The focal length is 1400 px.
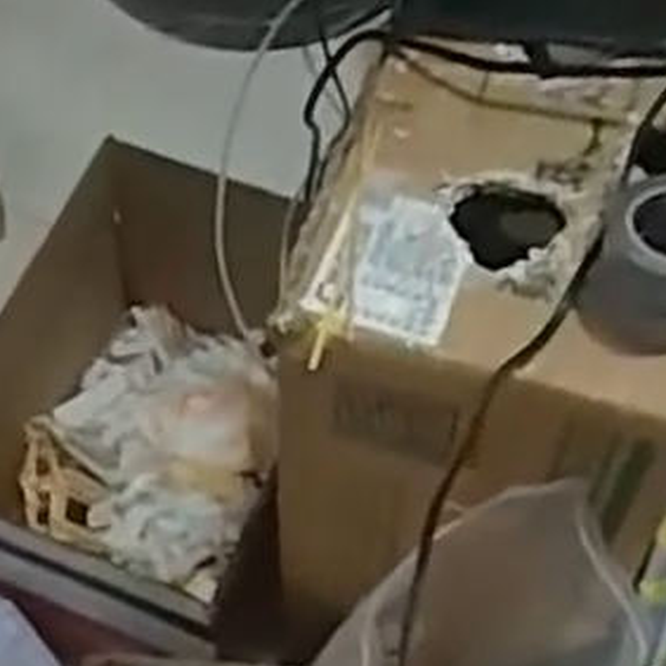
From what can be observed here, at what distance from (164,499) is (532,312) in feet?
1.850

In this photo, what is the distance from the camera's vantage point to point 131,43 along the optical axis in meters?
1.627

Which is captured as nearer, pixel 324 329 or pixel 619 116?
pixel 324 329

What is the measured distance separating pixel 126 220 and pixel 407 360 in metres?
0.604

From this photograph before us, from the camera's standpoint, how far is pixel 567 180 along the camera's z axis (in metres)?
0.769

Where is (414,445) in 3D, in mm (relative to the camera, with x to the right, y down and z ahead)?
(43, 60, 766)

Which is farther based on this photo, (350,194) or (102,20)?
(102,20)

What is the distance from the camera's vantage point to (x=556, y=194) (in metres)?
0.764

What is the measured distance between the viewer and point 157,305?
132.2cm

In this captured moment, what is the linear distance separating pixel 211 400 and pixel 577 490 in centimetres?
56.2

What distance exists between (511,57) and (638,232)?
6.82 inches

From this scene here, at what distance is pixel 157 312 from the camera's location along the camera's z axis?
1.323 m

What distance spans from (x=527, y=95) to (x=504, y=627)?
327 mm

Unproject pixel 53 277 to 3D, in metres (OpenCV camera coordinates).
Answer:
(-0.238, -0.047, 1.179)

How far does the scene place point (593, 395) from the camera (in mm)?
691

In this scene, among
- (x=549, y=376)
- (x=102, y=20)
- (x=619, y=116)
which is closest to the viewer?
(x=549, y=376)

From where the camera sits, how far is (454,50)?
32.07 inches

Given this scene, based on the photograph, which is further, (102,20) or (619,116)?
(102,20)

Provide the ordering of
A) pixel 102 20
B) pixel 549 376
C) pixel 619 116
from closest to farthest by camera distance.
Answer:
pixel 549 376
pixel 619 116
pixel 102 20

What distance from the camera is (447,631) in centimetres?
90.2

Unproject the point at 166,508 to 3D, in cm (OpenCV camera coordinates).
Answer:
(-14.2, 15.0, 118.9)

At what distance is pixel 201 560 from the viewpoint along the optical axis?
1.192 meters

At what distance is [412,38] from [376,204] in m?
0.126
